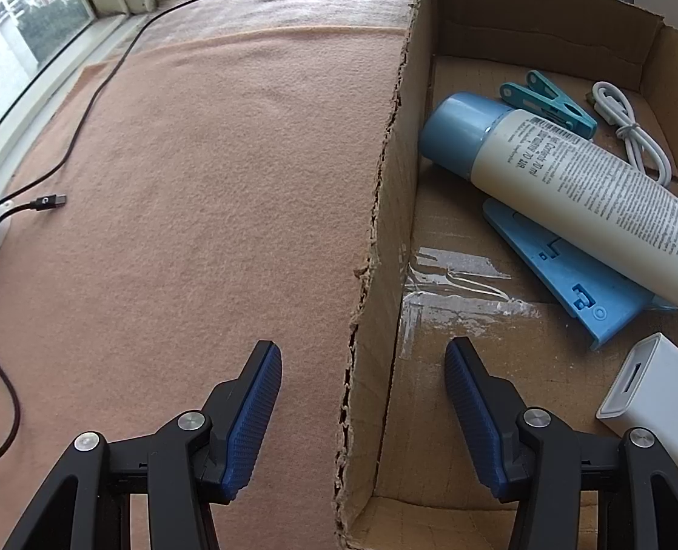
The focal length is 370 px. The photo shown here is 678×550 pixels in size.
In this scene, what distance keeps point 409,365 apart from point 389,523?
6.1 centimetres

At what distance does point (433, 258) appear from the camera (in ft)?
0.517

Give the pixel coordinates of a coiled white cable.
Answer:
(634, 133)

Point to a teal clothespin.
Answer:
[549,100]

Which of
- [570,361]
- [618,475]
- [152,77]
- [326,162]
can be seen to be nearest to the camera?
[618,475]

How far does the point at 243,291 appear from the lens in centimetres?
16.5

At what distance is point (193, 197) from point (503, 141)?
6.17 inches

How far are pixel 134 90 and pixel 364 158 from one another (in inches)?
8.90

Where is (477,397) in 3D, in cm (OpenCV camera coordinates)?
(3.6, 3.3, 9.4)

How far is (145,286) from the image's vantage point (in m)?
0.174

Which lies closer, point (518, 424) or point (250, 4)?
point (518, 424)

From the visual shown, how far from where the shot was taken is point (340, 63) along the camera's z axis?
227mm

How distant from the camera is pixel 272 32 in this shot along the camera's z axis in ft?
0.860

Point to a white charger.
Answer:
[664,401]

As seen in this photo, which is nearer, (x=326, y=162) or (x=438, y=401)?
(x=438, y=401)

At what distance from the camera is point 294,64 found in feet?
0.767

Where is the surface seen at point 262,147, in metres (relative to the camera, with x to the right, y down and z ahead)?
(-0.043, -0.070, 0.202)

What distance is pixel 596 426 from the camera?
0.382 ft

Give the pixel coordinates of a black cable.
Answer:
(36,203)

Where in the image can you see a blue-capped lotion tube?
(582, 188)

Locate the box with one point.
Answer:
(376, 236)

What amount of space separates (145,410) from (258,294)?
0.246ft

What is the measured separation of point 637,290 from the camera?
121mm
